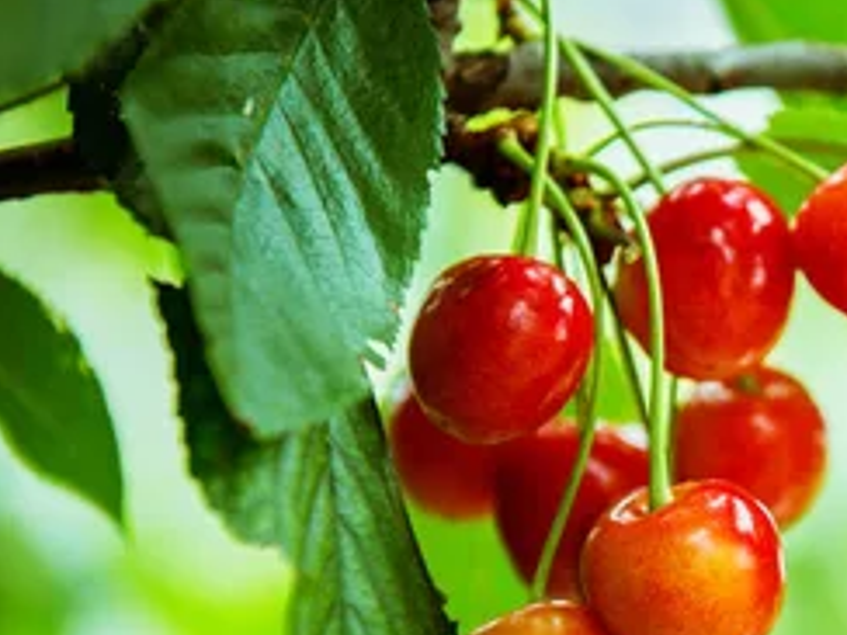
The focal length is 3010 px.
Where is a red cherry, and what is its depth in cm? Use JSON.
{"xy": [689, 577], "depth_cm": 30.7}
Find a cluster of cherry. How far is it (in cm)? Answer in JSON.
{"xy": [612, 480], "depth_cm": 34.3}
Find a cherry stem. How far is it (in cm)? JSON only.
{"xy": [550, 57], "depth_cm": 32.4}
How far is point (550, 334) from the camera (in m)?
0.306
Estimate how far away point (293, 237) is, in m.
0.273
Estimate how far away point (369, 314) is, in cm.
27.6
